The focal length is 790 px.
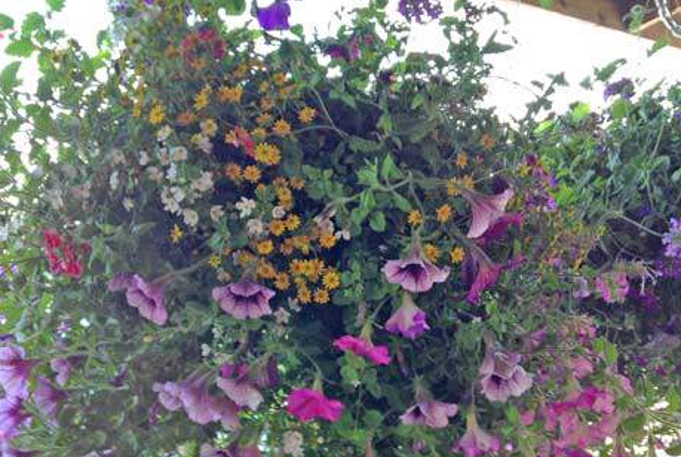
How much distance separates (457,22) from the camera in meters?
0.72

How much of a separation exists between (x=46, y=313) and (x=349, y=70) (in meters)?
0.34

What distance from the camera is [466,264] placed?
2.23 ft

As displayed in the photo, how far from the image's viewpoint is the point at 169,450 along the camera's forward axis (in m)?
0.65

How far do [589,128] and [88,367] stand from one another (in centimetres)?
67

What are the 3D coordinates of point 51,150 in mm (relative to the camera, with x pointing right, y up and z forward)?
(-268, 72, 730)

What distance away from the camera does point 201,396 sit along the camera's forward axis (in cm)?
61

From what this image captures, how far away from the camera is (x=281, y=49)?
0.73m

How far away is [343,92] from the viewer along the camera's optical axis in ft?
2.30

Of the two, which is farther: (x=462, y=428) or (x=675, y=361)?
(x=675, y=361)

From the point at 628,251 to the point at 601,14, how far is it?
171cm

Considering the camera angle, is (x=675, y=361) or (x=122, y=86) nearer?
(x=122, y=86)

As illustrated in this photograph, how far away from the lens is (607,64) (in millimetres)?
1121

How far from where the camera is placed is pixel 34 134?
0.72 meters

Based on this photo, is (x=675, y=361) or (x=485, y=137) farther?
(x=675, y=361)

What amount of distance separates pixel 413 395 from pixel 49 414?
0.31 m

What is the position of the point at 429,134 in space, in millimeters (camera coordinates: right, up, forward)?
(79, 84, 711)

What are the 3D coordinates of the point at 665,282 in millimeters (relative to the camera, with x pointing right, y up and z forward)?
(420, -70, 1034)

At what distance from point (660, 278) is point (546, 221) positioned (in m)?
0.35

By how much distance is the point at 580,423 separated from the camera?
71cm

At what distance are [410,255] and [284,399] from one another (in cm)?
19
